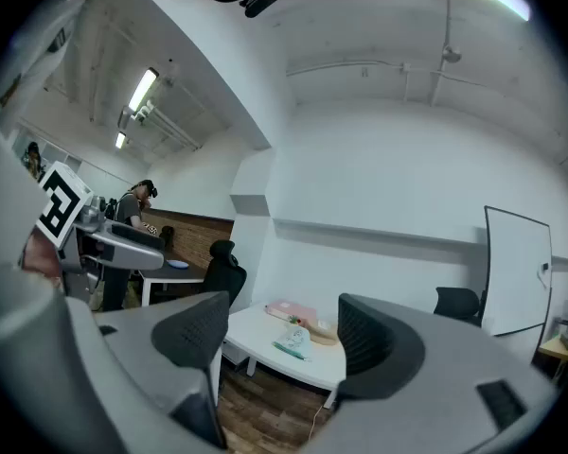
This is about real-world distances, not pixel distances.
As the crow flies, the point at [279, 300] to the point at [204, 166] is 224 cm.
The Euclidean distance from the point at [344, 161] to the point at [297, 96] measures 125 cm.
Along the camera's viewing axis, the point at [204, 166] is 207 cm out.
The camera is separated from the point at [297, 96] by 149 cm.
